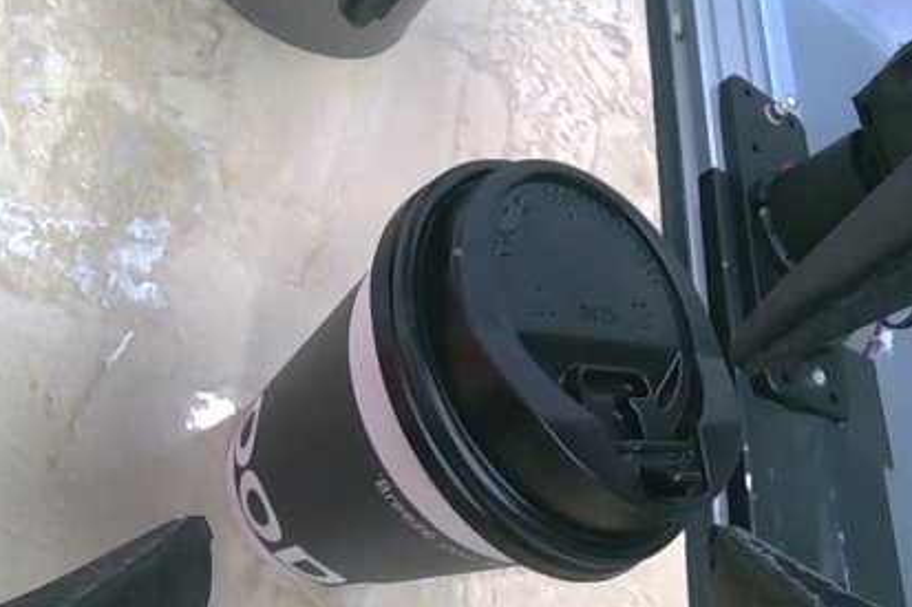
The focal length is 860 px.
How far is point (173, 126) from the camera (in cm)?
26.6
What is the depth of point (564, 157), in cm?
38.6
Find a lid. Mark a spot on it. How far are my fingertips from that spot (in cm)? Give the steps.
Where the fingertips would meet: pixel (454, 546), depth: about 14.8 cm
Lid: pixel (588, 380), depth: about 16.0 cm
Forward = object depth - fingertip depth = 16.0 - 14.8 = 1.2 cm
Right of the fingertips: about 2.4 cm
Down from the fingertips: about -2.9 cm
Straight-line distance = sqrt(forward^2 + right^2 + down^2) = sqrt(1.2^2 + 2.4^2 + (-2.9)^2) = 4.0 cm
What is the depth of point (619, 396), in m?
0.164
